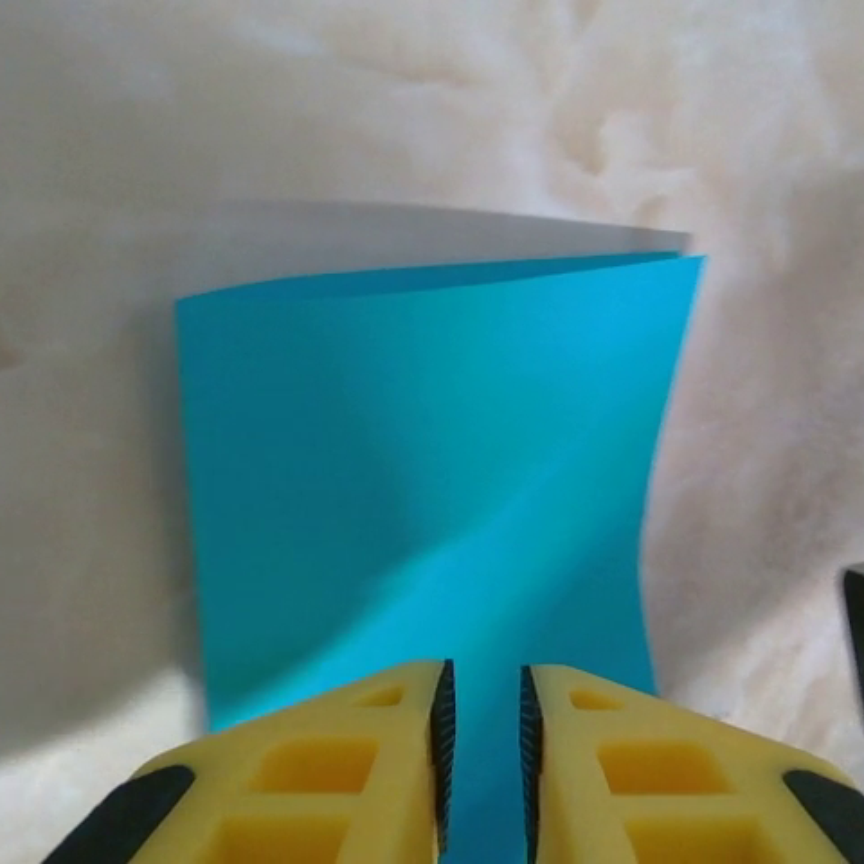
Lining the jaws up with the paper located at (420, 441) requires a translation of 1.0 centimeters to the left and 2.6 centimeters up.
In the pointing direction, the distance still to close between the jaws and the paper located at (420, 441) is 2.4 centimeters.
